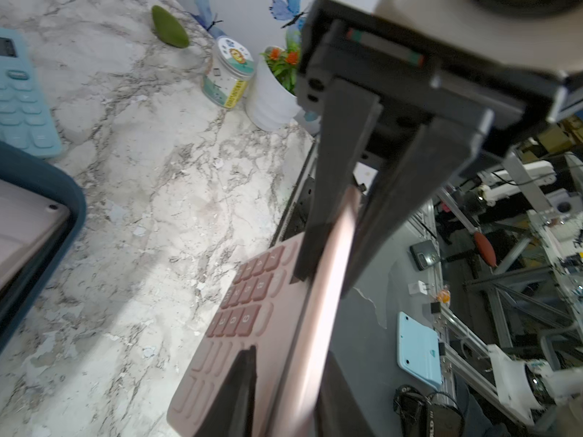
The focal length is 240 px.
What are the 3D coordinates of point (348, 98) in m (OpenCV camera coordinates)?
(0.019, -0.038, 0.085)

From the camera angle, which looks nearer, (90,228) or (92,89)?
(90,228)

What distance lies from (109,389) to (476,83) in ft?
1.19

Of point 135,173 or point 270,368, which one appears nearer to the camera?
point 270,368

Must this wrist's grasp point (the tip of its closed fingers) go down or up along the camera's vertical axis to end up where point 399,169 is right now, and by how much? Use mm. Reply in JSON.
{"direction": "up", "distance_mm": 69}

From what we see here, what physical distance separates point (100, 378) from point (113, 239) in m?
0.14

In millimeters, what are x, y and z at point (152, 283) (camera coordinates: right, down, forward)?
(-178, 78, 305)

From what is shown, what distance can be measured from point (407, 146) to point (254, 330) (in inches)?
3.74

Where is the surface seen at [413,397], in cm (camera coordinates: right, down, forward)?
(23.3, 32.3, 47.7)

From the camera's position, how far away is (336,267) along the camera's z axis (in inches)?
3.46

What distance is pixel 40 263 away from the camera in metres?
0.22

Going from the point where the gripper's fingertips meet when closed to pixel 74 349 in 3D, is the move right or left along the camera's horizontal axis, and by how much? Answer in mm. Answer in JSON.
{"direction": "left", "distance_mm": 217}

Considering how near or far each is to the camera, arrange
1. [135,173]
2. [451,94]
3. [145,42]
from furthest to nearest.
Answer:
[145,42] > [135,173] > [451,94]

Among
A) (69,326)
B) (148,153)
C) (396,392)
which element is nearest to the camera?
(69,326)

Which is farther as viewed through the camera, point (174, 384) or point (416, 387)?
point (416, 387)

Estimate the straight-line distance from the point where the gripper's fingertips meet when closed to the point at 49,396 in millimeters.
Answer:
274

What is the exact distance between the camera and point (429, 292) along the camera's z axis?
0.73 metres

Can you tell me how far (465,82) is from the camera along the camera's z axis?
0.09 m

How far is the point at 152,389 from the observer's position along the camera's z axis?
0.868ft

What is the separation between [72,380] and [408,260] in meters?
0.76

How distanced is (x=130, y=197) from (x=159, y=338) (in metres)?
0.18

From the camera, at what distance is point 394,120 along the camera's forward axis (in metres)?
0.09

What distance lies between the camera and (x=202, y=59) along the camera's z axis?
0.53m

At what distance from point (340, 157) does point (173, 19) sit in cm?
57.0

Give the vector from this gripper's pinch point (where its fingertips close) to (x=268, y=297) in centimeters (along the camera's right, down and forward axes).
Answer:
(-0.7, -1.6, 2.4)

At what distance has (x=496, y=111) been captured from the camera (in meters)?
0.09

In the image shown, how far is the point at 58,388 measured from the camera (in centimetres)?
22.1
